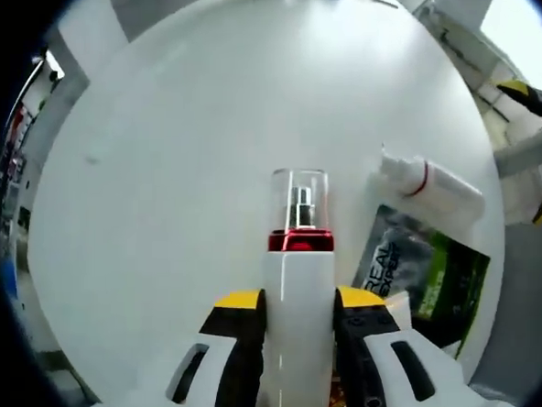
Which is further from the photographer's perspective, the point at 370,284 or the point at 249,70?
the point at 249,70

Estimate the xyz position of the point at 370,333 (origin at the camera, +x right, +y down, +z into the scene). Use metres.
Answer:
(0.038, 0.051, 0.057)

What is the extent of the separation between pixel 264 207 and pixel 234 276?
55 mm

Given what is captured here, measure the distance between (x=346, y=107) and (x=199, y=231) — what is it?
6.99 inches

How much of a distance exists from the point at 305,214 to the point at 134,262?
16.2cm

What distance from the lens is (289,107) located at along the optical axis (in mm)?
173

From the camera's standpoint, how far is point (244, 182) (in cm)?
15.3

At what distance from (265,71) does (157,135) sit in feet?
0.477

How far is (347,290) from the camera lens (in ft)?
0.306

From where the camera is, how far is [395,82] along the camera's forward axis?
0.583 ft

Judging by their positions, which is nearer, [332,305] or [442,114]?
[332,305]

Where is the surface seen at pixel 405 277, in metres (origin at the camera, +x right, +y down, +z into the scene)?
(0.099, 0.055, 0.112)

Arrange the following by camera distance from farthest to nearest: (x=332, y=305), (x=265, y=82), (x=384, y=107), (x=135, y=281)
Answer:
(x=265, y=82) > (x=384, y=107) > (x=135, y=281) > (x=332, y=305)

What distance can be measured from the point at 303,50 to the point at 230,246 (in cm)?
26.5

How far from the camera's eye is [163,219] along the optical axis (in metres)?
0.152

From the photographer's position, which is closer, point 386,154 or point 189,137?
point 386,154

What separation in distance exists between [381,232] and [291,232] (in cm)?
7.4

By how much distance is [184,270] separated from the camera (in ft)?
0.450

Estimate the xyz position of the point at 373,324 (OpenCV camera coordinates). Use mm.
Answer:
(41, 51, 61)

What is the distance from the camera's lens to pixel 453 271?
10.4cm

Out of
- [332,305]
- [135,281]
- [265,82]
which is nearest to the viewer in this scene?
[332,305]

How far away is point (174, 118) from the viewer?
0.622 feet

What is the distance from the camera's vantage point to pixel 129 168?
17.8cm
